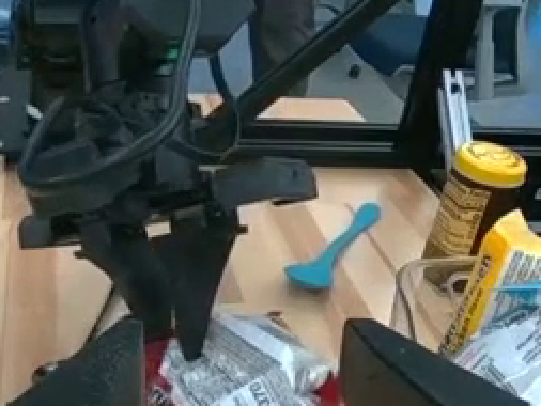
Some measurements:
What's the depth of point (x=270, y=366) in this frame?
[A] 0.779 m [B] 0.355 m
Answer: [B] 0.355 m
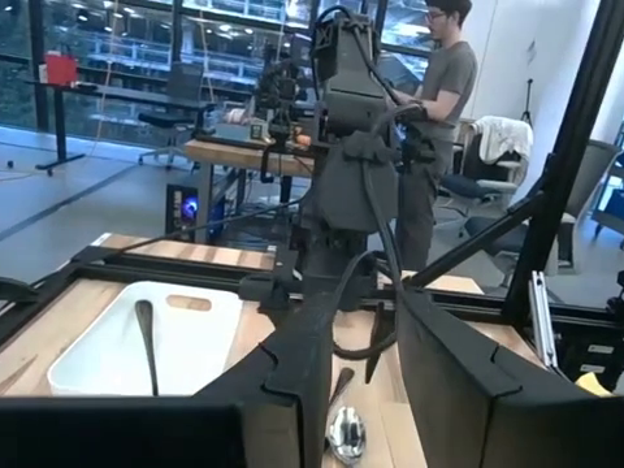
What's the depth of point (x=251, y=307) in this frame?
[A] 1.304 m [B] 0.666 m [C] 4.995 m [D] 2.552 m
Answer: [B] 0.666 m
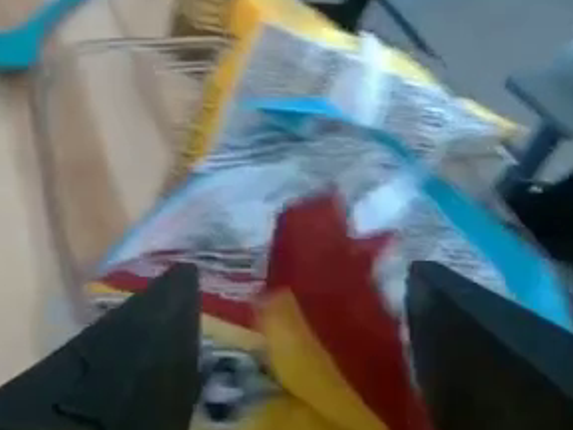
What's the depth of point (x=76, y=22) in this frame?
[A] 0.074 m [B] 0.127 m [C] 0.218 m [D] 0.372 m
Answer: [D] 0.372 m
